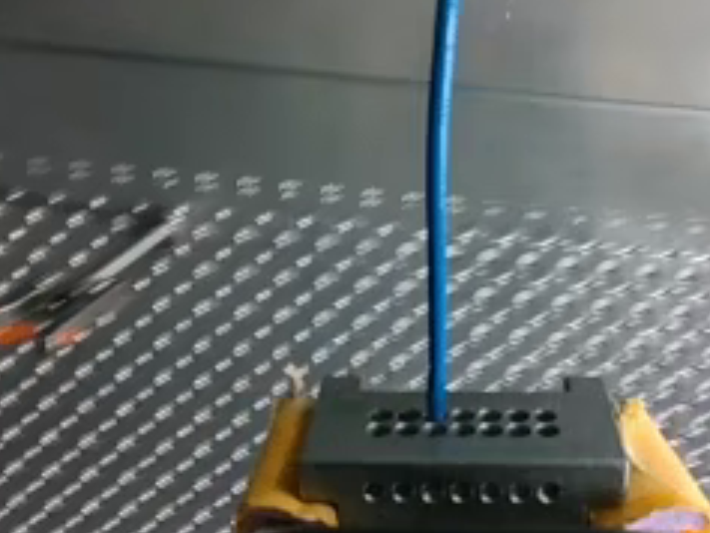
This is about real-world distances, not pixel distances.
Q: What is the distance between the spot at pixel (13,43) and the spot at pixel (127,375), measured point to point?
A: Roughly 169 mm
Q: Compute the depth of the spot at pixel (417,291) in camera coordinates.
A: Roughly 451 mm
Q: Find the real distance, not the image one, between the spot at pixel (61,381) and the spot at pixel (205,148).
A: Roughly 147 mm
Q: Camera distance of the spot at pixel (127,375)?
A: Roughly 481 mm
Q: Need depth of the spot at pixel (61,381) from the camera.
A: Roughly 484 mm
